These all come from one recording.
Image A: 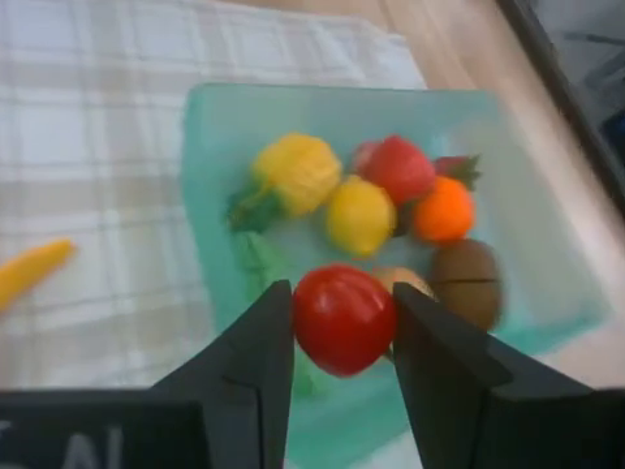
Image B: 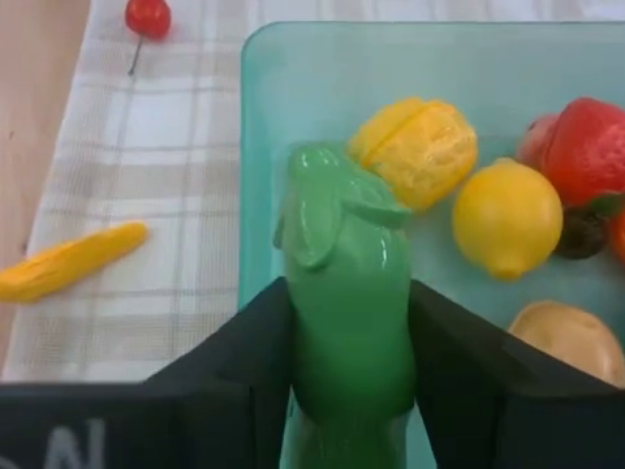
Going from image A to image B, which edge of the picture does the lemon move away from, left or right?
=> left
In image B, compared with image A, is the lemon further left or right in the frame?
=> right
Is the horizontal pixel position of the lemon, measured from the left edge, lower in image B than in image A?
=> no
